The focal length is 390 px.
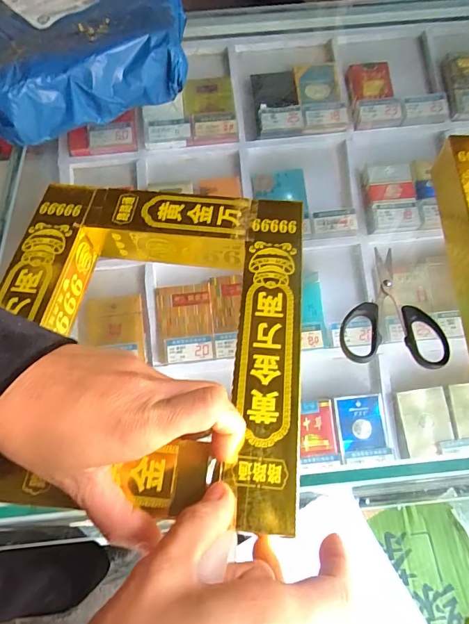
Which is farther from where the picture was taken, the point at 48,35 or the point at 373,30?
the point at 373,30

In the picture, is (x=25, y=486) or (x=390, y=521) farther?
(x=390, y=521)

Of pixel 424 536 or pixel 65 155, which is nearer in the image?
pixel 424 536

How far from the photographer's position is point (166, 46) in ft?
1.265

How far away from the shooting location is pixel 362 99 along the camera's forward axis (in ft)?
1.578

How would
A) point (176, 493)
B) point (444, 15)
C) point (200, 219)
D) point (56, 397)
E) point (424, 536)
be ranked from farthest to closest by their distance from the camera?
point (444, 15)
point (424, 536)
point (200, 219)
point (176, 493)
point (56, 397)

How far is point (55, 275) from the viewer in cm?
28.6

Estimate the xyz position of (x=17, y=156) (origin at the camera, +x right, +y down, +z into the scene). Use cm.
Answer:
(-22.9, -16.4, 41.2)

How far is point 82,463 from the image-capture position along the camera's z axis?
194 mm

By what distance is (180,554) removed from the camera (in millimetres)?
164

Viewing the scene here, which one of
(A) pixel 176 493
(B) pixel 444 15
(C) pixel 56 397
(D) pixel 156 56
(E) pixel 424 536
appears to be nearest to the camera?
(C) pixel 56 397

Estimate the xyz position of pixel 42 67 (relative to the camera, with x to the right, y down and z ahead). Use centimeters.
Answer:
(-18.1, -23.1, 36.9)

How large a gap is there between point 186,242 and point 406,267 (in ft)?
0.948

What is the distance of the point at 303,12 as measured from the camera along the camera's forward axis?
49.9 centimetres

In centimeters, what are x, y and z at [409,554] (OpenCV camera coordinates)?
(19.0, 26.3, 42.5)

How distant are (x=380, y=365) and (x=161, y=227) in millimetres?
306

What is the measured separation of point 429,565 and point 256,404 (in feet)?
1.134

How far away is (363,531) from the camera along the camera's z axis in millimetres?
432

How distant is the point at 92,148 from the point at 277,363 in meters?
0.401

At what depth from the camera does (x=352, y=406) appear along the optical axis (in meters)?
0.445

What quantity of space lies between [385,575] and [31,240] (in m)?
0.477

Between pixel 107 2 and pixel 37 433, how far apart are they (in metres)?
0.463

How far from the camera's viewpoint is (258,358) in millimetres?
250
